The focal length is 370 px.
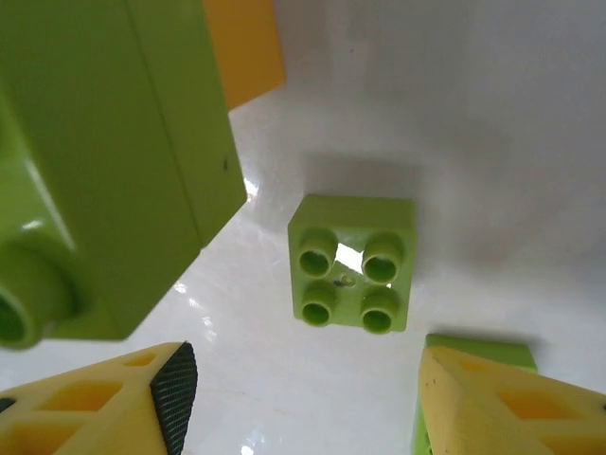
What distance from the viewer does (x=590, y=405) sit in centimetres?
6.3

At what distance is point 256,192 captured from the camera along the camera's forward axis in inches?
4.48

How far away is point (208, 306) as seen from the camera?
0.464 feet

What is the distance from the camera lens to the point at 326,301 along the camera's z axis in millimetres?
96

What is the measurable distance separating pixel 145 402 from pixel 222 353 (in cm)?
8.7

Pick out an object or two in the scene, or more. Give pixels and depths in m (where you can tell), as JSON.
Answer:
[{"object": "big oblong green brick", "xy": [104, 161]}, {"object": "orange block", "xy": [244, 47], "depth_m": 0.079}, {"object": "square four-stud green brick", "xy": [352, 275], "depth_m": 0.096}]

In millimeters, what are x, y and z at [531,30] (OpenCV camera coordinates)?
(50, -43, 80)

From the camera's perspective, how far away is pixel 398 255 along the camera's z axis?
8.8 cm

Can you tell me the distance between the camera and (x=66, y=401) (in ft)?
0.224

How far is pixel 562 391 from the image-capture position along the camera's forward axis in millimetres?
67

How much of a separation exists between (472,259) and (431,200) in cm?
2.2

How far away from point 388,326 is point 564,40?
3.01 inches

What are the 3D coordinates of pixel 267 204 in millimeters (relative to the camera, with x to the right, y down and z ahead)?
(-10, -7, 115)

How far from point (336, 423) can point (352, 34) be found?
0.481 ft

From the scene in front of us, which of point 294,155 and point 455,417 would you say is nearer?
point 455,417

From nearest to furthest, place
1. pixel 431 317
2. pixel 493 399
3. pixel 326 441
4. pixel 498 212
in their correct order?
pixel 493 399
pixel 498 212
pixel 431 317
pixel 326 441

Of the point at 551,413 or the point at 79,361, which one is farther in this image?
the point at 79,361

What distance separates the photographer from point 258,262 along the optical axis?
12.6cm
